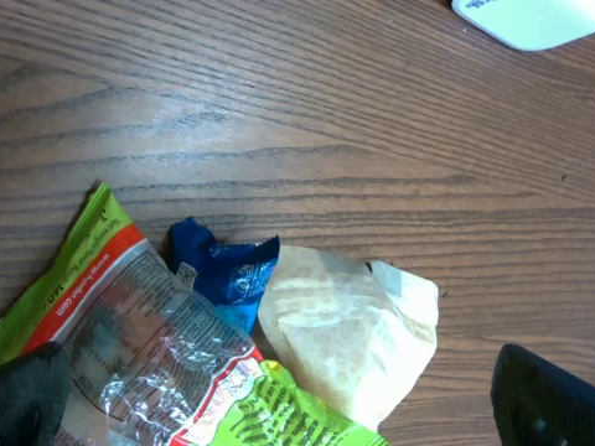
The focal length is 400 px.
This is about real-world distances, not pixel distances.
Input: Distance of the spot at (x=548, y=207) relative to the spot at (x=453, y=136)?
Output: 124 millimetres
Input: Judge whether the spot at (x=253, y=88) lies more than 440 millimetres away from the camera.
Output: no
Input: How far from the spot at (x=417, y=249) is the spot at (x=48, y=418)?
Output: 242 millimetres
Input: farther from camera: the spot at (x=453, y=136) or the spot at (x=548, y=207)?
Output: the spot at (x=548, y=207)
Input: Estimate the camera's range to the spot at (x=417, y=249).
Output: 280 millimetres
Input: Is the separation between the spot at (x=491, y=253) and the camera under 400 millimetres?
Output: yes
